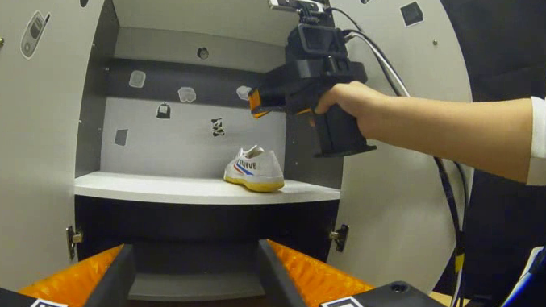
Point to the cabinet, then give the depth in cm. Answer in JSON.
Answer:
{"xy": [203, 1], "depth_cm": 46.6}

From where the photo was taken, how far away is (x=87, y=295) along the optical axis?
0.240ft

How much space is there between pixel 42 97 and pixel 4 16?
11.5cm

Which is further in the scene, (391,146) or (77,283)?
(391,146)

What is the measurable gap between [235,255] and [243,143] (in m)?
0.333

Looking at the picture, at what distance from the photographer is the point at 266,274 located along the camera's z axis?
0.131m

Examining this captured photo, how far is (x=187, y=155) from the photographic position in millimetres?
636

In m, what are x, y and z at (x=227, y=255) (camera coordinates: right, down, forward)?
(-0.087, 0.258, 0.529)

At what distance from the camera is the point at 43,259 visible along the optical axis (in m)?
0.175

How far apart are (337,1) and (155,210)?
2.263ft

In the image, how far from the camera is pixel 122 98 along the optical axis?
0.551m

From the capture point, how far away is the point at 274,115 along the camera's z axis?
0.735 meters

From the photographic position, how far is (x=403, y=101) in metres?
0.247

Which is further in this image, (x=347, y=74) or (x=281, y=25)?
(x=281, y=25)

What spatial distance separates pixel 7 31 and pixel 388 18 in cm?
49.3

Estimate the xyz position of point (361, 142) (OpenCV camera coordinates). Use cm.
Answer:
(10.3, -1.2, 28.3)

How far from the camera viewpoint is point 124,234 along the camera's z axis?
1.727 feet

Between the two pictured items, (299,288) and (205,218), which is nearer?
(299,288)
